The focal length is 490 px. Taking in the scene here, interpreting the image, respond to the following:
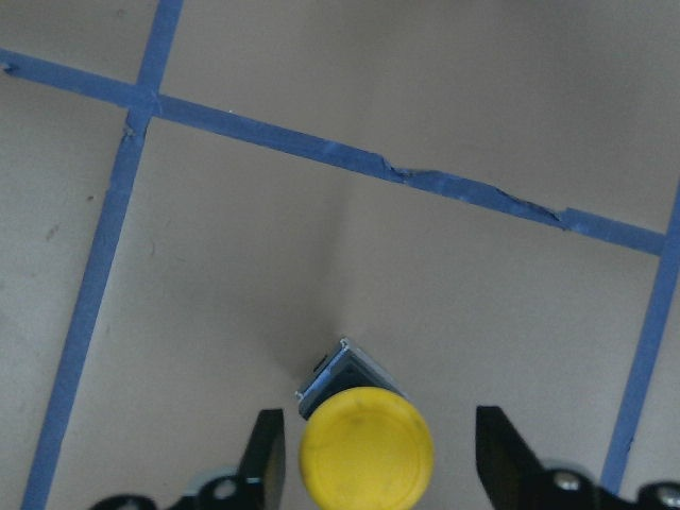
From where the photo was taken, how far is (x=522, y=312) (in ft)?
0.71

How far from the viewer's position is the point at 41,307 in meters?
0.21

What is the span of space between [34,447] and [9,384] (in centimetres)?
2.9

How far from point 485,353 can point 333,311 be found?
0.228ft

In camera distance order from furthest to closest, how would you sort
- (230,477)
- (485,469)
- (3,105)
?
(3,105)
(485,469)
(230,477)

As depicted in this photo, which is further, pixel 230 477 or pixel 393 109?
pixel 393 109

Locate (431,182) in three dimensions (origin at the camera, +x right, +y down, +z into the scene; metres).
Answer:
(0.039, -0.032, 0.213)

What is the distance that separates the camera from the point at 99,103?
0.21m

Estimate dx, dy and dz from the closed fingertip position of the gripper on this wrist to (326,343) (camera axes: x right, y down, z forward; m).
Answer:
(-0.019, -0.020, 0.054)

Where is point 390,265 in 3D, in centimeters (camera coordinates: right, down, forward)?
(2.1, 0.4, 21.4)

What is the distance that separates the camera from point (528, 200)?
0.21 meters

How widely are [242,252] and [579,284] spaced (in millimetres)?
148

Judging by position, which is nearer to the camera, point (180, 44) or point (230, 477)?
point (230, 477)

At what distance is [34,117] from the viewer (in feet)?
0.68

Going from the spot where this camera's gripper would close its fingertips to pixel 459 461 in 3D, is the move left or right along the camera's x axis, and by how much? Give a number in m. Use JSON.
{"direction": "right", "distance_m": 0.040}

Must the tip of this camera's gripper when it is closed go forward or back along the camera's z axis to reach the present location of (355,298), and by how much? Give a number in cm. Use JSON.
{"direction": "forward", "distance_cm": 5.3}

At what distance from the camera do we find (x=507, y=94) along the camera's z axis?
21.4cm

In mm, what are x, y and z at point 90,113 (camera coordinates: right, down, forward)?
(-105, -60, 207)

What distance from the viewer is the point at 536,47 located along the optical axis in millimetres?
214

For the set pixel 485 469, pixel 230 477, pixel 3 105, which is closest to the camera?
pixel 230 477

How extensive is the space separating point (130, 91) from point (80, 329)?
0.338ft

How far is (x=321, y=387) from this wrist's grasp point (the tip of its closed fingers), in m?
0.04

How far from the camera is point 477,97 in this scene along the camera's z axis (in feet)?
0.70

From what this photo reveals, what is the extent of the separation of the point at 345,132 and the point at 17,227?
0.14 m

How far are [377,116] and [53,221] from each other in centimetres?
14.4

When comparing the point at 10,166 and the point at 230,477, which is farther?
the point at 10,166

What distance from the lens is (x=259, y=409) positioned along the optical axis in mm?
214
